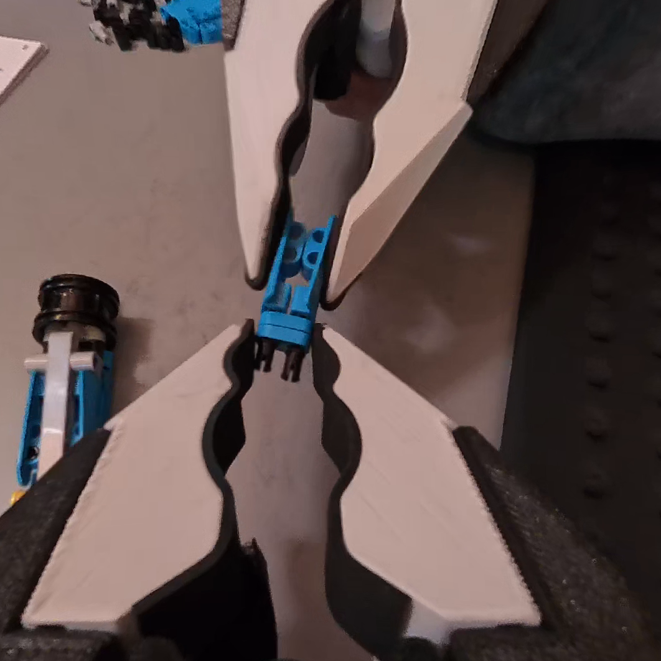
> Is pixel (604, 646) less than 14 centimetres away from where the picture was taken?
Yep
